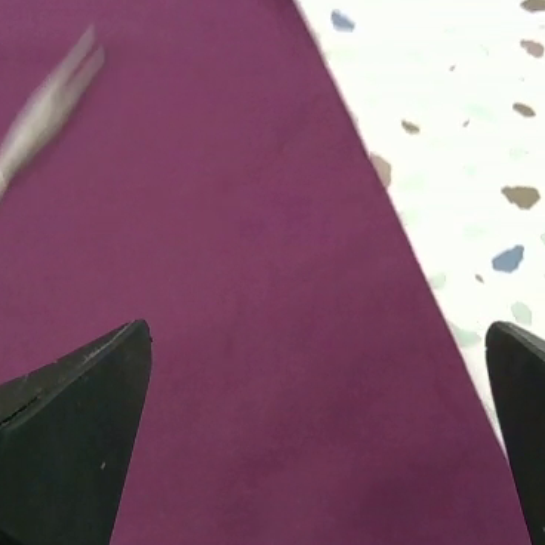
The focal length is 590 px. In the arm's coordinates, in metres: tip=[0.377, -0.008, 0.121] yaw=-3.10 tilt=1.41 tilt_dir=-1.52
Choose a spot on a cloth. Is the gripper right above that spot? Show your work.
Cloth: pixel (319, 471)
Spot straight below the gripper: (329, 439)
Error right in the image ≈ -0.005 m
Error up in the image ≈ -0.013 m
Image right, in the arm's axes = (cos(yaw), sin(yaw)) = (cos(-3.10), sin(-3.10)) = (-0.999, -0.042)
Image up, in the arm's axes = (-sin(yaw), cos(yaw)) = (0.042, -0.999)
Move = error right × image right + error up × image up = -0.005 × (-0.999, -0.042) + (-0.013) × (0.042, -0.999) = (0.004, 0.013) m
Goal = tip + move = (0.377, -0.008) + (0.004, 0.013) = (0.381, 0.005) m
Length of the move = √(0.004² + 0.013²) = 0.014 m
Lined up (within 0.02 m)? 0.014 < 0.02, so yes
